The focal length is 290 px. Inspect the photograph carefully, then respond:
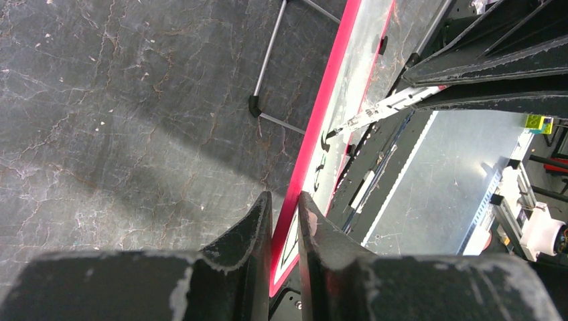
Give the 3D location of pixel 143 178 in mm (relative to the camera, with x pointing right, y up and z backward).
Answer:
(-146, -18, -291)

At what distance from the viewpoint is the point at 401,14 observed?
1.488 feet

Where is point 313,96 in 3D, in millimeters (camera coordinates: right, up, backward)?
(34, 87, -389)

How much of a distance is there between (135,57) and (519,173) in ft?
3.151

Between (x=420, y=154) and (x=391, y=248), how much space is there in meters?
0.188

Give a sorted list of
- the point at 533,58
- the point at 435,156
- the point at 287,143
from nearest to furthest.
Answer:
1. the point at 533,58
2. the point at 287,143
3. the point at 435,156

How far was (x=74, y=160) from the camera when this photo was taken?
258 millimetres

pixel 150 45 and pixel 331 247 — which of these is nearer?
pixel 331 247

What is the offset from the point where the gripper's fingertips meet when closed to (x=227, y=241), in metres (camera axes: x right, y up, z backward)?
(-0.016, -0.005, 0.064)

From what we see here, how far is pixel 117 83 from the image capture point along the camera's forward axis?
265 millimetres

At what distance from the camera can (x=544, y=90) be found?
0.134 metres

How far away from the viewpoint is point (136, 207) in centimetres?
29.3

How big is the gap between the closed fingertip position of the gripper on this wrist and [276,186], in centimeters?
23.5

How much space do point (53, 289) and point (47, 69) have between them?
0.930 ft

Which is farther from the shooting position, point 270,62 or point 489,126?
point 489,126

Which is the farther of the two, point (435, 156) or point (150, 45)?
point (435, 156)

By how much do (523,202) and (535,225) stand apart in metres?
0.104

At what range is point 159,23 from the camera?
0.274m

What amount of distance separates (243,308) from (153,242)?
291mm

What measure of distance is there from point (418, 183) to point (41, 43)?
0.576 meters

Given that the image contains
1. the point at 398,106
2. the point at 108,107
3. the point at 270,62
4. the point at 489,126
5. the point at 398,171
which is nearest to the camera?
the point at 398,106

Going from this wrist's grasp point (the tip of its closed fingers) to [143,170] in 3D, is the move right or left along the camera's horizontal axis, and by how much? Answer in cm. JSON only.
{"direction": "left", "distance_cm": 14.4}

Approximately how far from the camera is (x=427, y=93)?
16.3cm

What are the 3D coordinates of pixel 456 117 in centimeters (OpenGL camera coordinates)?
(34.8, 9.1, -59.6)

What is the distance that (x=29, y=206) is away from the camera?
0.808 feet

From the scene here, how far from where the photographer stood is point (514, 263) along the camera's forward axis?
0.034 m

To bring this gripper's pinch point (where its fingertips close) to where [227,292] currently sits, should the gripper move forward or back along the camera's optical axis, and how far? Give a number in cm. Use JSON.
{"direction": "back", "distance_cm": 10.1}
